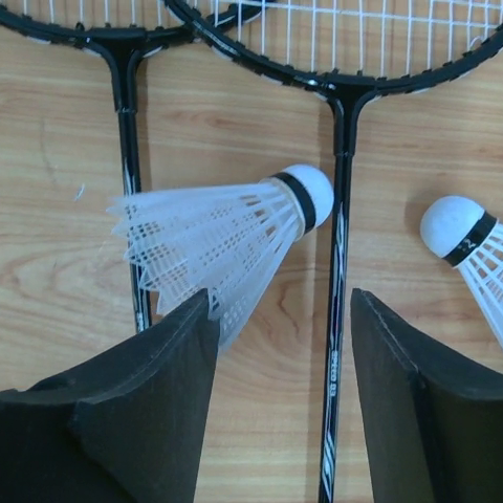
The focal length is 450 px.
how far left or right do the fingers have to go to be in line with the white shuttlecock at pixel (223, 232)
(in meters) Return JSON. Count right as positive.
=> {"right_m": -0.017}
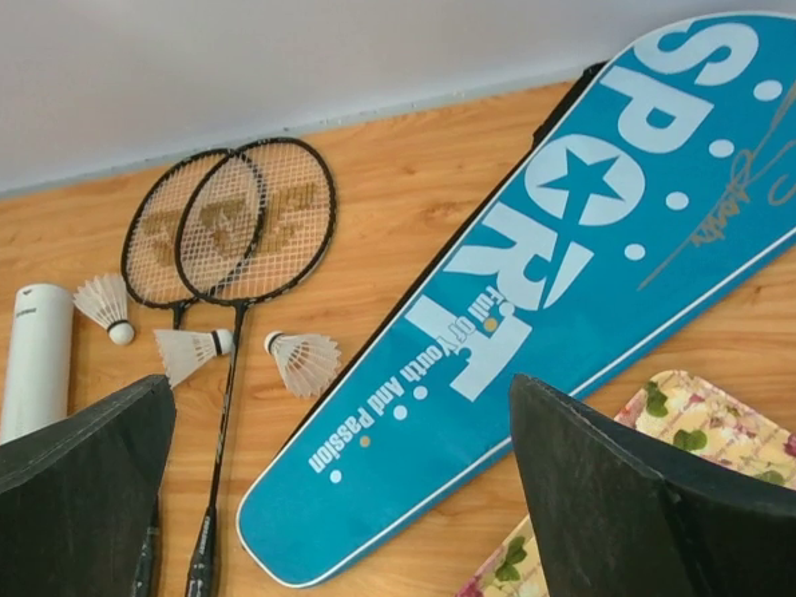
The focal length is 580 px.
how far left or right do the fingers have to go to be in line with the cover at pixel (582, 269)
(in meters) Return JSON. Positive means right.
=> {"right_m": 0.215}
